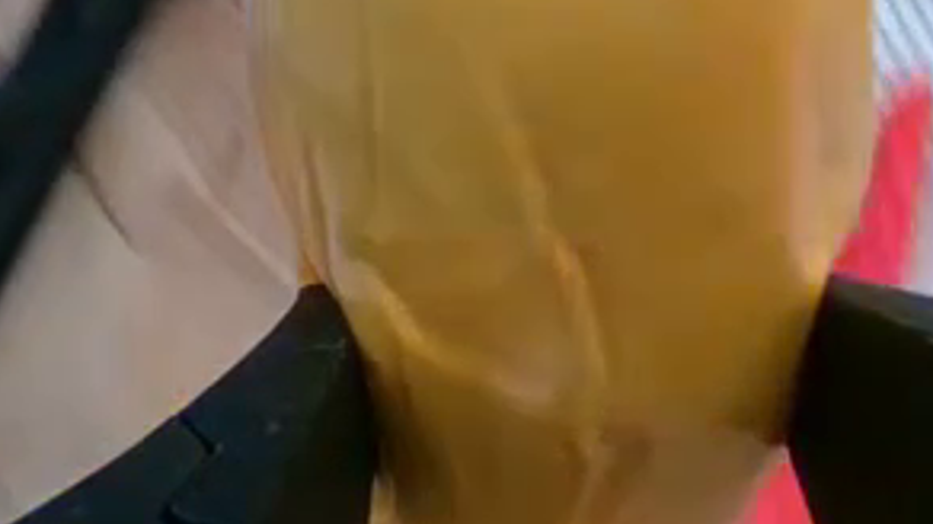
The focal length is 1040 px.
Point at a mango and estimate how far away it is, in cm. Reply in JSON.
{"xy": [567, 49], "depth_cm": 7.7}
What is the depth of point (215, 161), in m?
0.46
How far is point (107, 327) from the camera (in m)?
0.48
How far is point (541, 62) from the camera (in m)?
0.08
